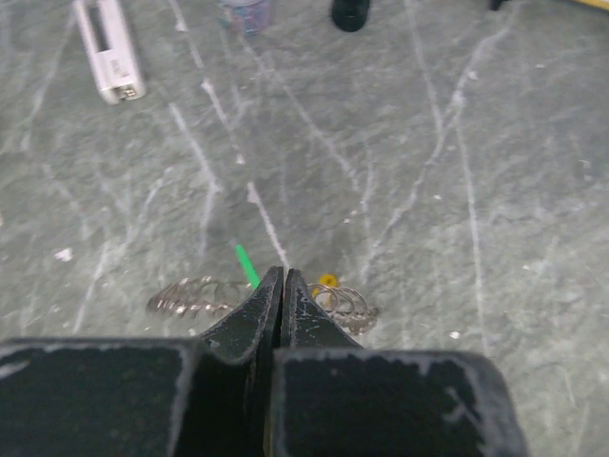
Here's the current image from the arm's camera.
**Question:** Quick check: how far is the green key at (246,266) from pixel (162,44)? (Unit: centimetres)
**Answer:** 24.1 cm

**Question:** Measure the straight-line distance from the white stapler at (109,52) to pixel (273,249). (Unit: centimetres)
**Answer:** 23.6 cm

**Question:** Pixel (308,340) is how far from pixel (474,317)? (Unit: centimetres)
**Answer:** 31.7 cm

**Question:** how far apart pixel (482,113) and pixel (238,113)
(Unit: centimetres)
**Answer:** 25.0 cm

